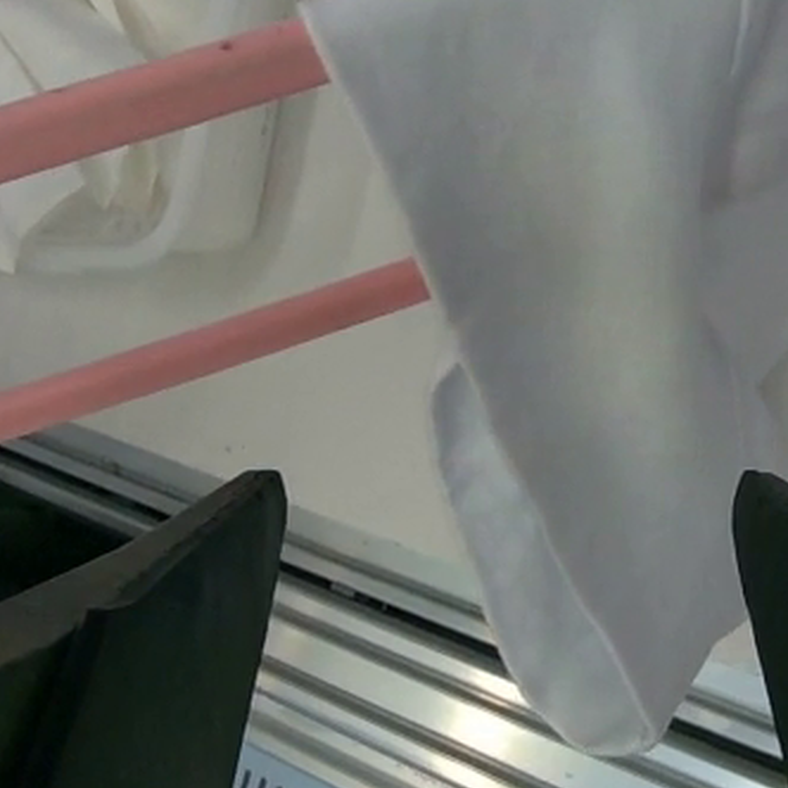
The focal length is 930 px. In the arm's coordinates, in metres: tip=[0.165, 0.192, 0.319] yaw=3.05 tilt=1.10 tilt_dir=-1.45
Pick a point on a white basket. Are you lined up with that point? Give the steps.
White basket: at (210, 202)
Going straight down, the gripper lands at: (776, 530)
Offset right in the image ≈ -0.265 m
Offset up in the image ≈ 0.171 m
Image right, in the arm's axes = (cos(yaw), sin(yaw)) = (cos(3.05), sin(3.05)) = (-0.996, 0.091)
Image up, in the arm's axes = (-sin(yaw), cos(yaw)) = (-0.091, -0.996)
Move = offset right × image right + offset up × image up = -0.265 × (-0.996, 0.091) + 0.171 × (-0.091, -0.996) = (0.248, -0.194) m
Target = tip + move = (0.165, 0.192) + (0.248, -0.194) = (0.413, -0.002) m
Distance to move = √(0.248² + (-0.194)²) = 0.315 m
Lined up (within 0.02 m)? 0.315 ≥ 0.02, so no
